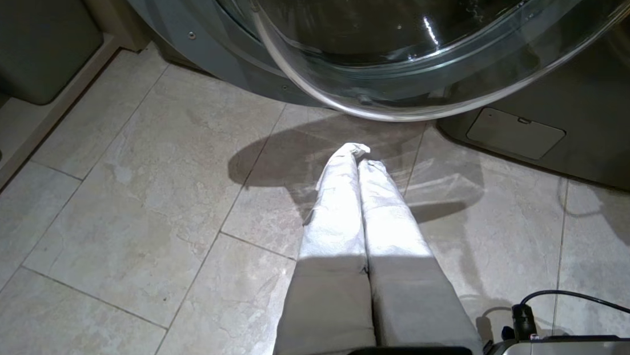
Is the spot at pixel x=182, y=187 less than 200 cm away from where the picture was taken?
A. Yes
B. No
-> A
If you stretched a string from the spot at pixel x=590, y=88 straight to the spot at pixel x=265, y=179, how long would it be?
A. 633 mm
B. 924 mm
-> A
